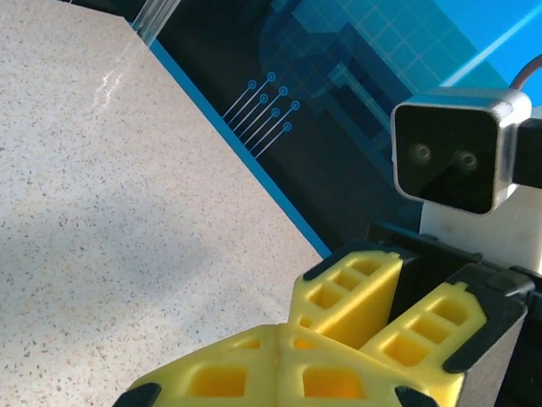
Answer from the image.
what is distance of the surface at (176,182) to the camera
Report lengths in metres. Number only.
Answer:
0.530
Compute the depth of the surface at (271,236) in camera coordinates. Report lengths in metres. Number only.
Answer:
0.616
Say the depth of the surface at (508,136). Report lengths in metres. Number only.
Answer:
0.120
